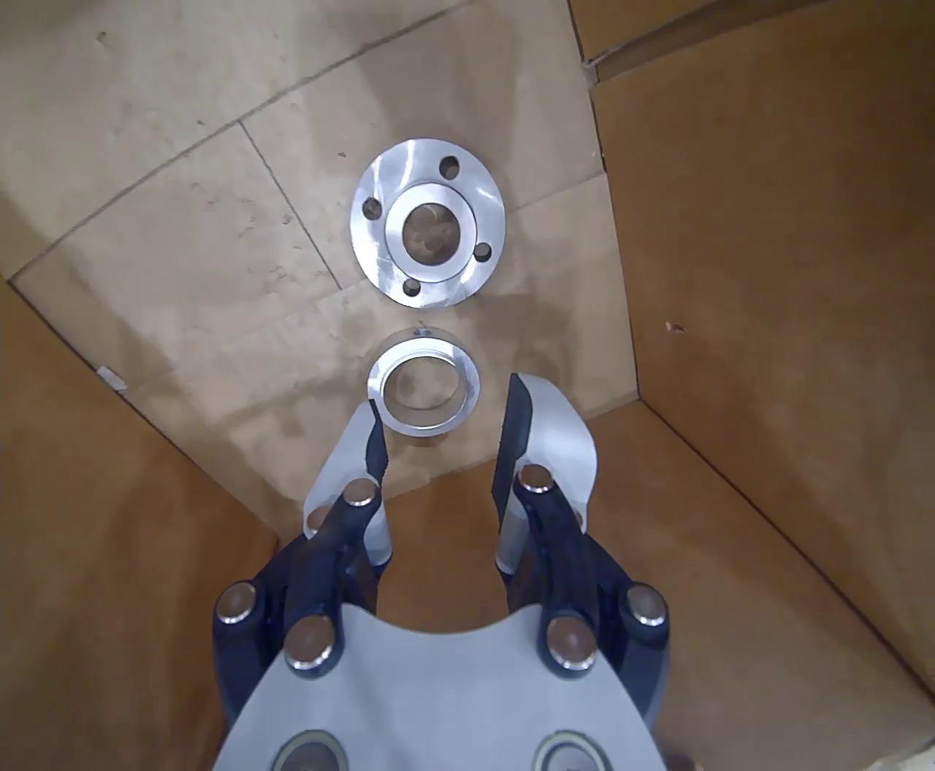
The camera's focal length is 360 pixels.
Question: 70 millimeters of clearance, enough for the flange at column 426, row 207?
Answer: Yes.

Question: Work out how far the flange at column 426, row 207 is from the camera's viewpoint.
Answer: 125 millimeters.

